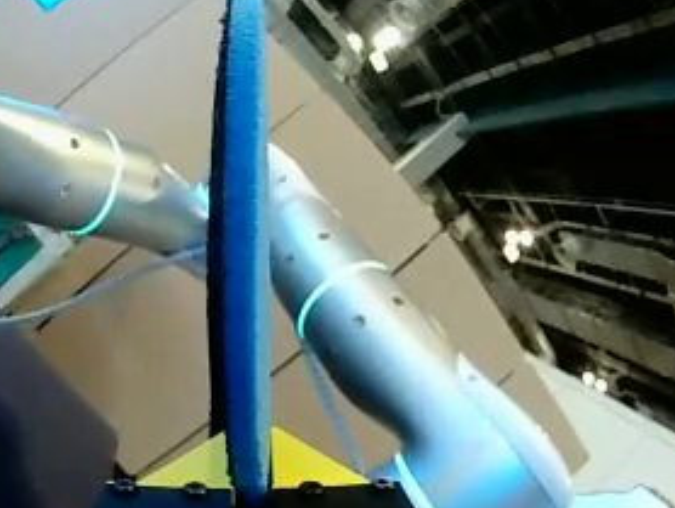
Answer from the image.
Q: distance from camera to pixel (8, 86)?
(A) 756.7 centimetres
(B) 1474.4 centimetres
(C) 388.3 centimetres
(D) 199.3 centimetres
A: D
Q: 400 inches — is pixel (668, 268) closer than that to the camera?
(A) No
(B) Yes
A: B
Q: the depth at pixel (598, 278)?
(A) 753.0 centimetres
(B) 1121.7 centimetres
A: A
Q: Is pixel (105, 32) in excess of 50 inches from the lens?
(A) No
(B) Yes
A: B
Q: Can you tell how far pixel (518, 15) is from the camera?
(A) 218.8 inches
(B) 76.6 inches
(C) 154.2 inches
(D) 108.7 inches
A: A
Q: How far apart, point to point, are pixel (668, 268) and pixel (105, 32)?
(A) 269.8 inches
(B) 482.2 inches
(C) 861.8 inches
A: A
